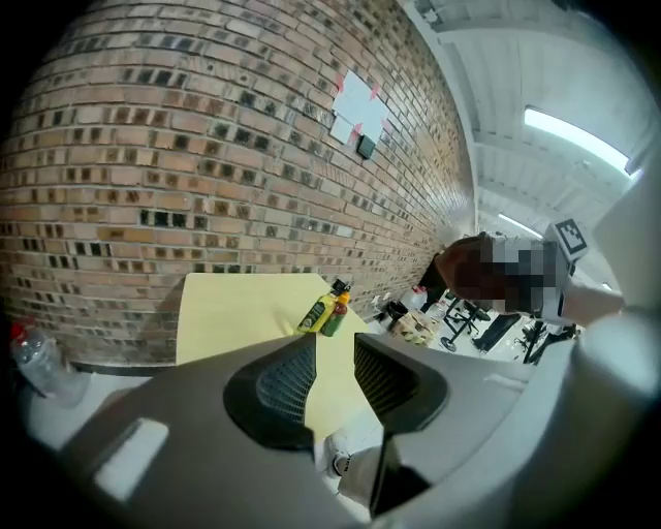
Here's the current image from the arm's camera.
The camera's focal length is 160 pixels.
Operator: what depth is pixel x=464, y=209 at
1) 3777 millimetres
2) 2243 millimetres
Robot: 2) 2243 millimetres
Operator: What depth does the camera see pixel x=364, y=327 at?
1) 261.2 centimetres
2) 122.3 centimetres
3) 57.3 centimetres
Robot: 3) 57.3 centimetres
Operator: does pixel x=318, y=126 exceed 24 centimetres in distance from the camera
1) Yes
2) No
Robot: 1) Yes
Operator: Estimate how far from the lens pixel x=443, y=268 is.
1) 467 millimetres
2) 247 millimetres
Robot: 2) 247 millimetres
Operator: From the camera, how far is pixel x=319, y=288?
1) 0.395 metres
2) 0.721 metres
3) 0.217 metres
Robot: 2) 0.721 metres
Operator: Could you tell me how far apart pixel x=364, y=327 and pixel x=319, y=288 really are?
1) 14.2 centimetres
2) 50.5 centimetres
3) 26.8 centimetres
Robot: 3) 26.8 centimetres
